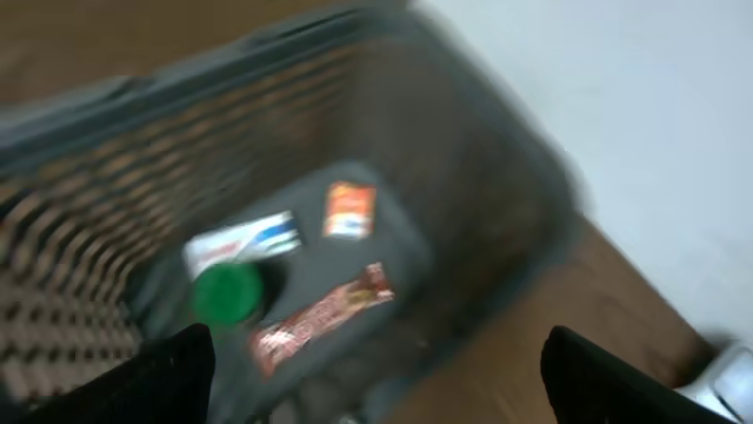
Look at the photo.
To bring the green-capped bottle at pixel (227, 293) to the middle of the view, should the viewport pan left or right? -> Left.
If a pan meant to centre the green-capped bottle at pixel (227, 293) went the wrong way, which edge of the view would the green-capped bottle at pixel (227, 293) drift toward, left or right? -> Left.
